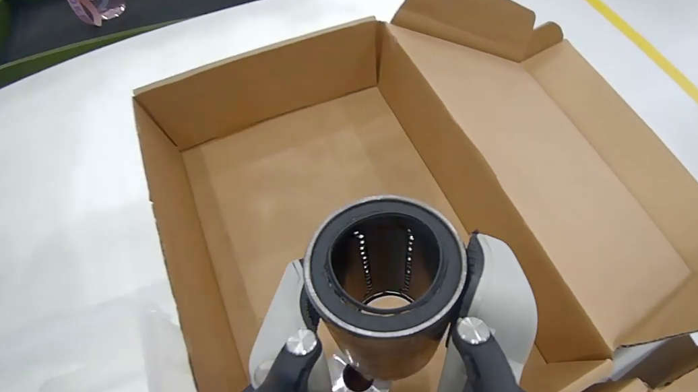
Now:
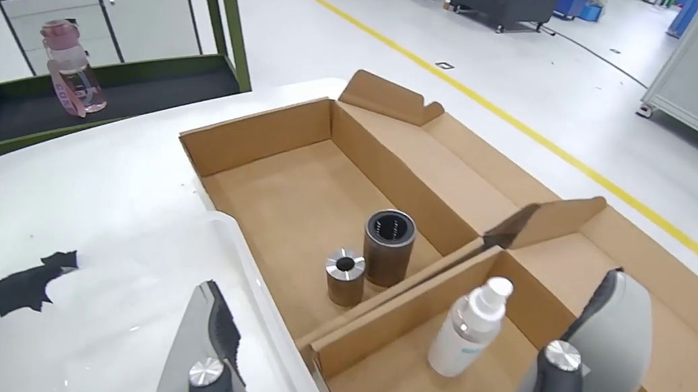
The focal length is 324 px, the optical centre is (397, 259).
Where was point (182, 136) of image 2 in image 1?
[137, 95]
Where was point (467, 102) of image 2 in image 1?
[574, 5]
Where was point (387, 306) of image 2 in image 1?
out of view
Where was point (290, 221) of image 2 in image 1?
[297, 238]
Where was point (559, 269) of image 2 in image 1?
out of view
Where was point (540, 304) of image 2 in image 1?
out of view
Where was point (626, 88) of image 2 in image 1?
out of view
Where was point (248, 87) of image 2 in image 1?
out of view
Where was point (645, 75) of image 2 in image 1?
out of view
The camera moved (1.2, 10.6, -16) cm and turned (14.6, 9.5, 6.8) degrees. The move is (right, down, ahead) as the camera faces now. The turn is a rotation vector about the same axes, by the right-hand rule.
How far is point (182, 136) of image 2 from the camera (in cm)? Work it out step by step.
Match in image 1: (137, 95)
Lens distortion: too large to triangulate
Depth by eye ≈ 37.7 cm
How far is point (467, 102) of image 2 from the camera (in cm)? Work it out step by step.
Match in image 1: (574, 5)
Lens distortion: too large to triangulate
Depth by eye ≈ 190.7 cm
